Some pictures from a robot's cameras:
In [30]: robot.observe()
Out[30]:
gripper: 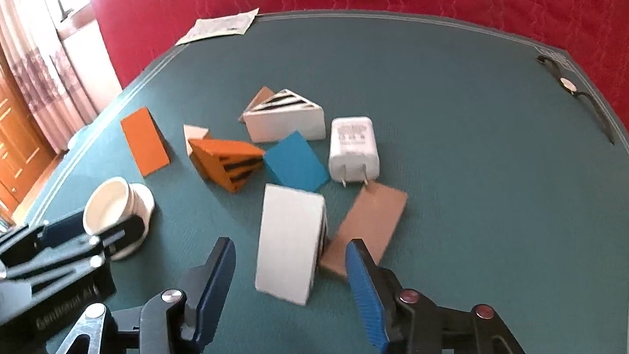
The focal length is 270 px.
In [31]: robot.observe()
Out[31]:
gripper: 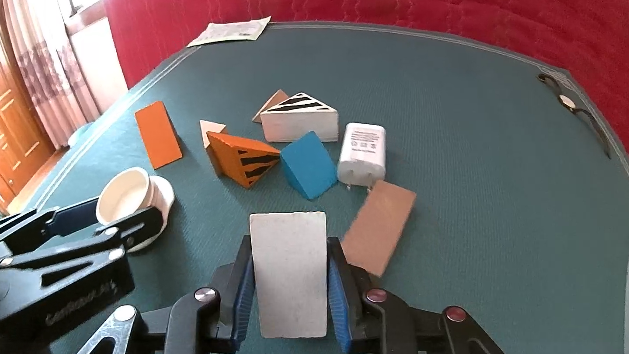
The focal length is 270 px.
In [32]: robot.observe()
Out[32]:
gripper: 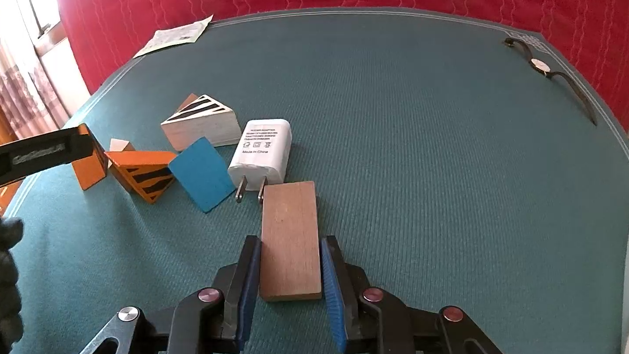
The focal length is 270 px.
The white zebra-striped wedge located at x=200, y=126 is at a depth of 18 centimeters.
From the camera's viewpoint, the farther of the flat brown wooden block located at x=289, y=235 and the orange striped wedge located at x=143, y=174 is the orange striped wedge.
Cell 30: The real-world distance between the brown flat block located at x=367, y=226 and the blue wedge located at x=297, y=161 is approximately 6 centimeters.
